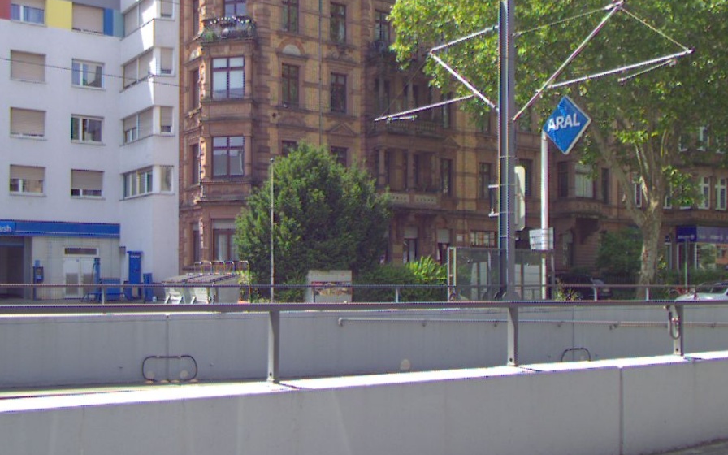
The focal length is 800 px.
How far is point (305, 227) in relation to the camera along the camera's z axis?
1246 inches

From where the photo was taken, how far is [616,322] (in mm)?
19975

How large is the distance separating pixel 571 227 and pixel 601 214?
312cm

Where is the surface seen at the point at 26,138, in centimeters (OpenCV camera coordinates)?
(-1710, -441, 3872)

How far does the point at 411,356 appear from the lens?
15797 millimetres

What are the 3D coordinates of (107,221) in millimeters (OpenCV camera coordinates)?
(-13702, -351, 41320)

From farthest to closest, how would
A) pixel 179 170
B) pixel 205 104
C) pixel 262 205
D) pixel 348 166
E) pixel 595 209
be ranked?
pixel 595 209 > pixel 179 170 > pixel 205 104 > pixel 348 166 > pixel 262 205

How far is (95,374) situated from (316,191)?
65.9 feet

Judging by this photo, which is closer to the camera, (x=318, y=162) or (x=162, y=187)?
(x=318, y=162)

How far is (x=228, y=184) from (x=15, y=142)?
465 inches

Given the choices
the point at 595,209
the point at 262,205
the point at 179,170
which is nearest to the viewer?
the point at 262,205

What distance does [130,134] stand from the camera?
42.3 metres

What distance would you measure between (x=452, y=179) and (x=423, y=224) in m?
3.53

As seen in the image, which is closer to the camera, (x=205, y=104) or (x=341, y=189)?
(x=341, y=189)

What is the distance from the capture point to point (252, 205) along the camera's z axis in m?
32.1

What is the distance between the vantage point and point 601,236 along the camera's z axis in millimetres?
48426

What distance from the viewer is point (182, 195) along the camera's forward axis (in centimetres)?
3856

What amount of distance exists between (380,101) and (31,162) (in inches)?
706

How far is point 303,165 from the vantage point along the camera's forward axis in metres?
31.9

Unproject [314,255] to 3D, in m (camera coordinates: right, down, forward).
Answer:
(-1.96, 1.05, 31.10)

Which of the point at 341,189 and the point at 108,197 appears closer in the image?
the point at 341,189

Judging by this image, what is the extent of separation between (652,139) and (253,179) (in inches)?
694

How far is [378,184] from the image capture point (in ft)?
131
